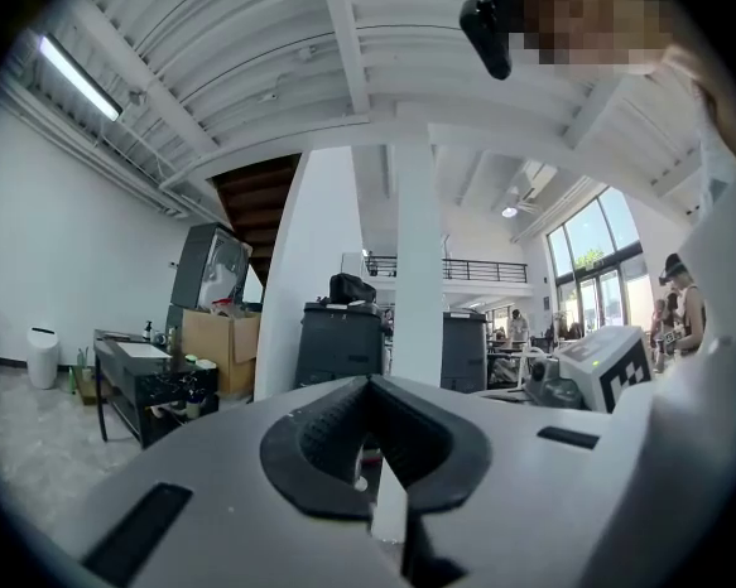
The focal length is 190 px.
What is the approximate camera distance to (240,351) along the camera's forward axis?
975 millimetres

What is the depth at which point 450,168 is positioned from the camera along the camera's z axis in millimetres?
4255

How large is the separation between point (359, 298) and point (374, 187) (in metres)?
4.78

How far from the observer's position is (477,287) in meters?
6.12

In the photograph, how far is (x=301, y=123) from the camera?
1189 mm

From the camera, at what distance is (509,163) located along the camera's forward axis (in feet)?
11.90

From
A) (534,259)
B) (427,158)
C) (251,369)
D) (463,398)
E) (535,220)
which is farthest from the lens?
(534,259)

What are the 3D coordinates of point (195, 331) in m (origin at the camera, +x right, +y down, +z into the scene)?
(-1.125, 0.255, 0.973)

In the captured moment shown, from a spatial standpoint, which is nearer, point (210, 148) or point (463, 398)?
point (463, 398)

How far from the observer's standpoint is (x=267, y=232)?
2.41 metres

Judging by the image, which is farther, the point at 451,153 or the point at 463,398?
the point at 451,153

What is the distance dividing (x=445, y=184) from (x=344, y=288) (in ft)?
17.59

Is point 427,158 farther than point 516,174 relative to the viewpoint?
No

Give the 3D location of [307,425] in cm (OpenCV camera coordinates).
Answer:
(-2.3, 5.0, 6.2)

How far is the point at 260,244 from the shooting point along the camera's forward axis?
8.354 ft

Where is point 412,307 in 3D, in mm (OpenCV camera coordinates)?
(193, 59, 817)

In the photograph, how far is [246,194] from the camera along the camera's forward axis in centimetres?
199.6

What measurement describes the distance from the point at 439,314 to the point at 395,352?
9.86 inches

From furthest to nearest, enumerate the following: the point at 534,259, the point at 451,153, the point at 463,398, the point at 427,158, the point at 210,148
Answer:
the point at 534,259 > the point at 451,153 > the point at 210,148 > the point at 427,158 > the point at 463,398

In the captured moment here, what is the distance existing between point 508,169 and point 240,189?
19.829 feet

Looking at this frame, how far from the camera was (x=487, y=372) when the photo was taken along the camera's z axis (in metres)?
1.35

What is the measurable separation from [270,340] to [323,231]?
123.9 centimetres

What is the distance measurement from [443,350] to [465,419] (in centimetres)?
120.6
